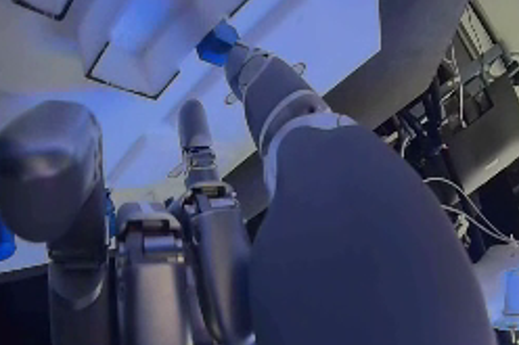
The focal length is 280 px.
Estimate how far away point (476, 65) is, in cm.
106.0
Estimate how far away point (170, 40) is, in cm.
11.8
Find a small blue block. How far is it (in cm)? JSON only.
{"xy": [216, 49], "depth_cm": 12.0}
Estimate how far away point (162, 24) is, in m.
0.12
